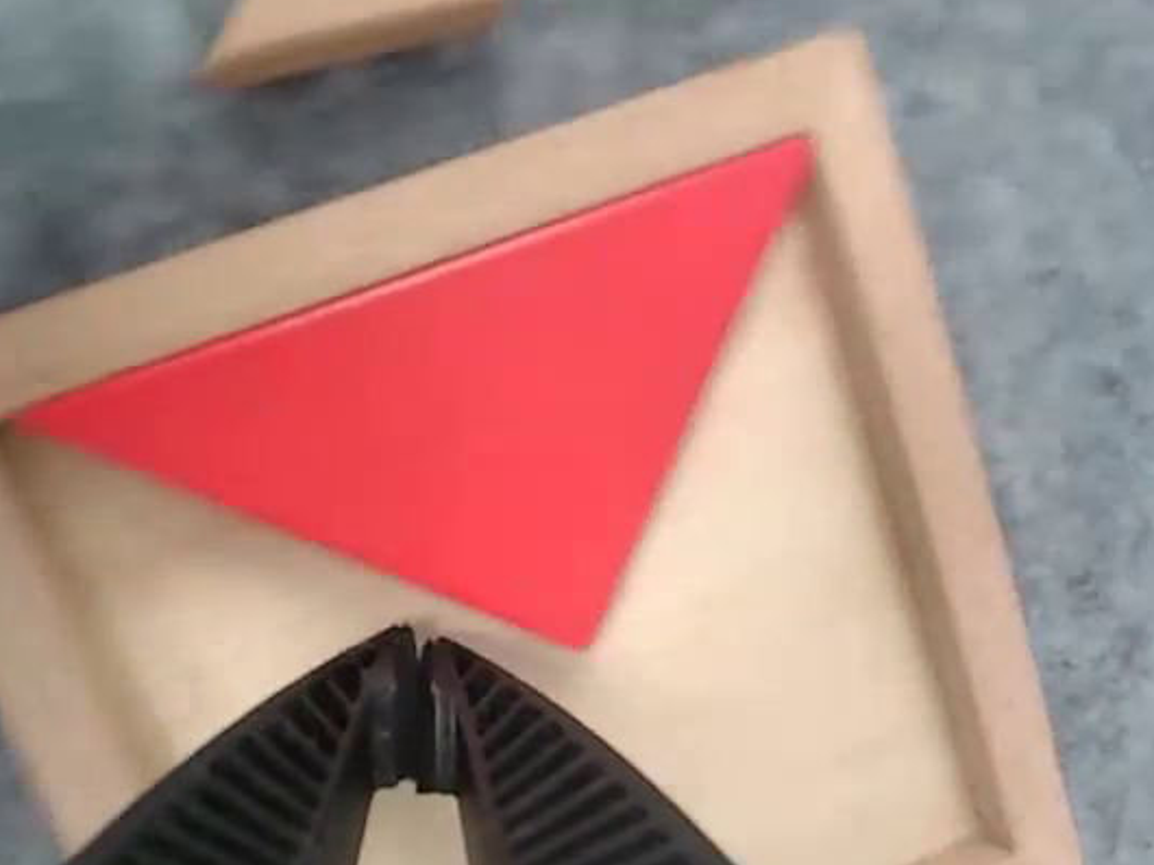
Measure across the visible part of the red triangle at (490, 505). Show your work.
True span ≈ 4.9 cm
Opposite edges: (408, 272), (536, 633)
Span in the image = √((536 − 408)² + (633 − 272)²) = 383 px
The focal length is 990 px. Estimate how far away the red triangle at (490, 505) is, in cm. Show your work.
Depth = focal length × true span / span in the image = 990 × 4.9 / 383 = 12.7 cm
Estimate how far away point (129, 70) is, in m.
0.12
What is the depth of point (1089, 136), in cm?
14.5
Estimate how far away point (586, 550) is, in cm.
12.9
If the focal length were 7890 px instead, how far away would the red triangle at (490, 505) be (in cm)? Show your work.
Depth = focal length × true span / span in the image = 7890 × 4.9 / 383 = 100.9 cm
